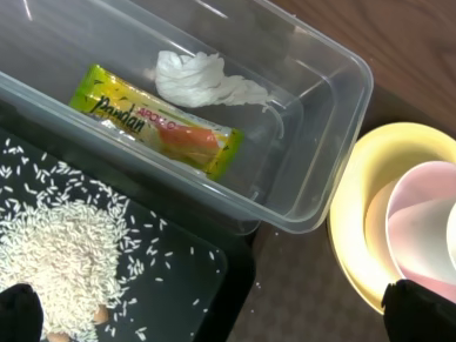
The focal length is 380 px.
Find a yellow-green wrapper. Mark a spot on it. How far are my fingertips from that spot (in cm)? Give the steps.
Where the fingertips would meet: pixel (206, 302), depth ≈ 9.5 cm
Yellow-green wrapper: pixel (198, 142), depth ≈ 31.0 cm
Forward = object depth - fingertip depth = 31.0 - 9.5 = 21.5 cm
Right of the fingertips ≈ -0.9 cm
Down from the fingertips ≈ -5.4 cm
Total distance = √(forward² + right² + down²) = √(21.5² + (-0.9)² + (-5.4)²) = 22.2 cm
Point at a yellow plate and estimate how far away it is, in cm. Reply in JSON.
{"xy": [399, 145], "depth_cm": 36.6}
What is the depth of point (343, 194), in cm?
34.6
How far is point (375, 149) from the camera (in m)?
0.359
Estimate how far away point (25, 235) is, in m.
0.283
